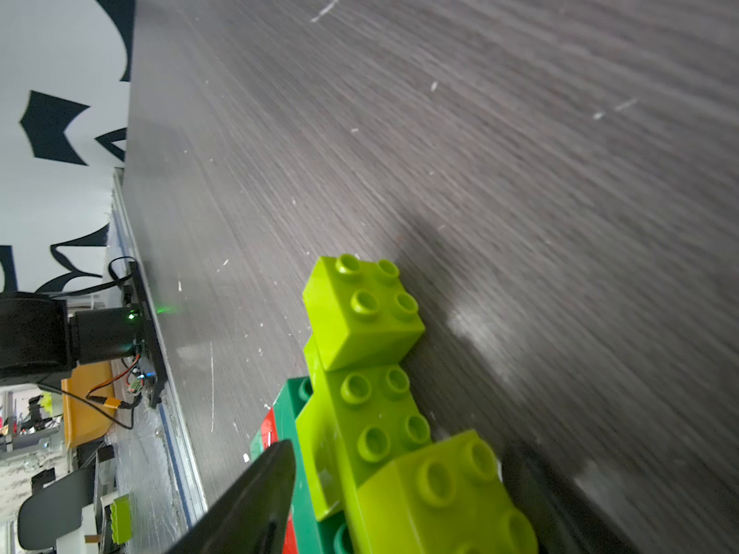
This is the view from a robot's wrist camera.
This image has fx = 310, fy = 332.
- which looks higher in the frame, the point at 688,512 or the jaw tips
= the jaw tips
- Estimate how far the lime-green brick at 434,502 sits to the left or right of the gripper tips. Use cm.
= 0.6 right
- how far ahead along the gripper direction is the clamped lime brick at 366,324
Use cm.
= 1.7
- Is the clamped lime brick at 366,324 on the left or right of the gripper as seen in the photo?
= left
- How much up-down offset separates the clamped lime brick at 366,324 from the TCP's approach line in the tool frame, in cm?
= 3.4 up
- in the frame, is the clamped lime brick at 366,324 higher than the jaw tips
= yes
